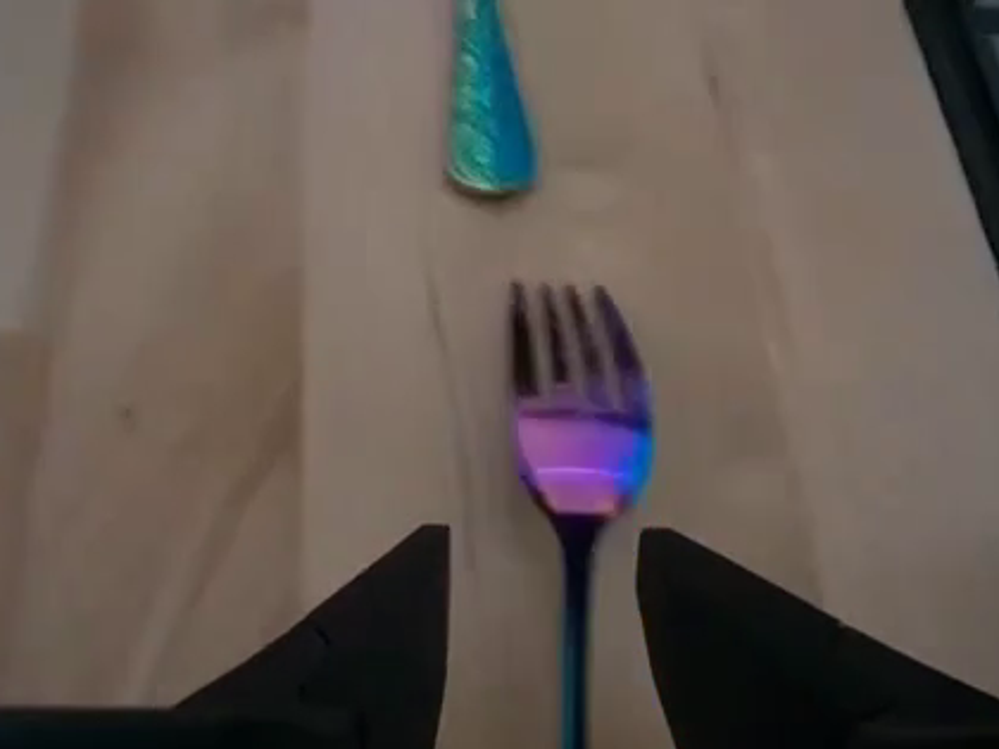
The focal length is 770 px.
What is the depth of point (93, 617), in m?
0.127
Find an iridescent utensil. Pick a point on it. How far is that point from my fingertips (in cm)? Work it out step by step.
Where the fingertips would meet: pixel (557, 569), depth ~ 11.0 cm
Iridescent utensil: pixel (493, 162), depth ~ 16.5 cm
Forward = object depth - fingertip depth = 16.5 - 11.0 = 5.5 cm
Right of the fingertips ~ -0.8 cm
Down from the fingertips ~ -7.7 cm
Total distance = sqrt(forward**2 + right**2 + down**2) = sqrt(5.5**2 + (-0.8)**2 + (-7.7)**2) = 9.5 cm
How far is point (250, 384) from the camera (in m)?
0.144
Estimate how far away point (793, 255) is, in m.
0.166
